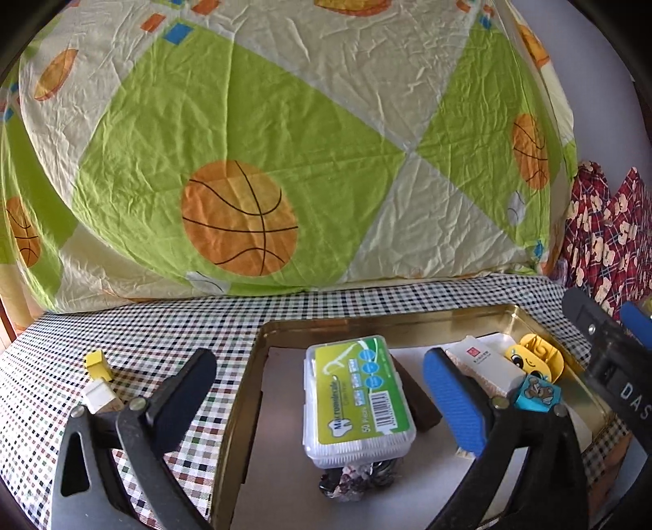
From the camera, how far is the surface at (x=172, y=134) in centimetres?

Approx. 24.2 centimeters

If you stretched a string from the surface at (x=381, y=79) straight to the surface at (x=349, y=327), how long would it be in centimetres?

Approx. 32.6 centimeters

Report the depth value at the surface at (x=236, y=208). (Unit: centimetres)

Approx. 29.6 centimeters

Give an estimate of the distance between the surface at (x=418, y=234) and the surface at (x=455, y=275). (Unit: centimetres)

Approx. 11.4 centimeters

Is the surface at (x=418, y=234) less than 52 centimeters out from the lens? Answer yes or no.

Yes

For the surface at (x=408, y=246) and the surface at (x=349, y=327), which is farther from the camera?

The surface at (x=408, y=246)

the depth at the surface at (x=381, y=79) in centimetres?

Approx. 25.3 centimeters

What's the straight distance from the surface at (x=236, y=208) over to the surface at (x=408, y=246) in centimetres?

Approx. 24.8 centimeters

